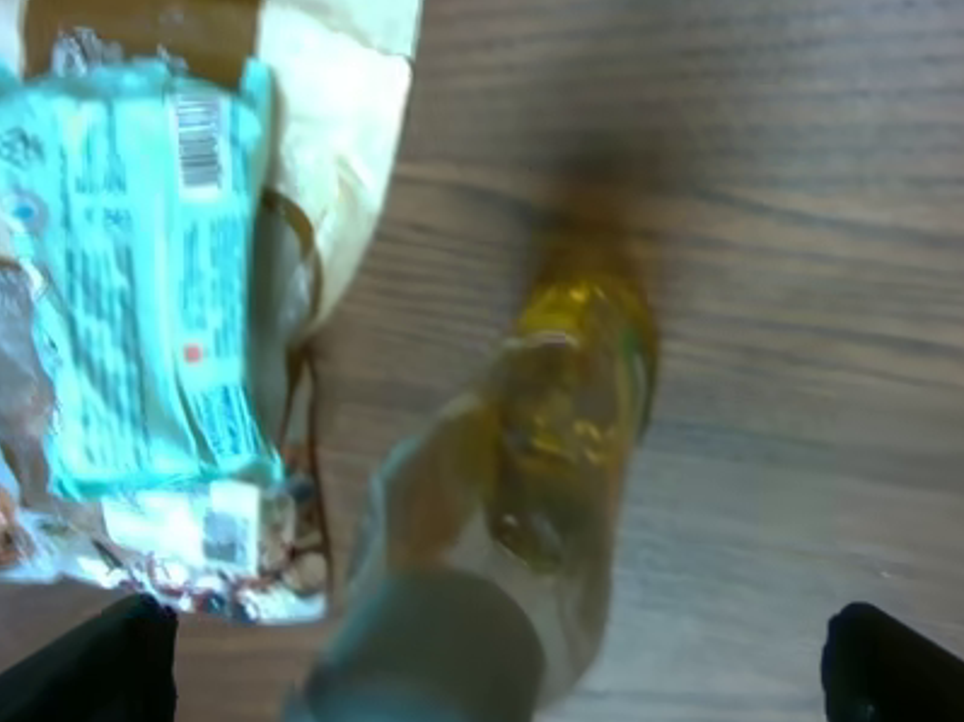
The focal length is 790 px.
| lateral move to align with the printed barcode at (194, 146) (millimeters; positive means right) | -91 |
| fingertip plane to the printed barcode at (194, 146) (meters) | 0.149 |
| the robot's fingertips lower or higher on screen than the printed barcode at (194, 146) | lower |
